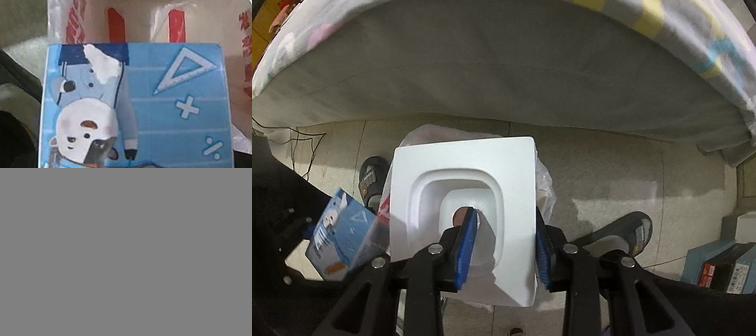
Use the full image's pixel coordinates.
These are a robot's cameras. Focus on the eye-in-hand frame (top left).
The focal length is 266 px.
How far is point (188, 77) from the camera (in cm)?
8.5
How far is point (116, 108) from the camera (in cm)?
8.1
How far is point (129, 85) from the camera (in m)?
0.084
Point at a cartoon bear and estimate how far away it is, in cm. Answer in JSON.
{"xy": [86, 127], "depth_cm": 7.8}
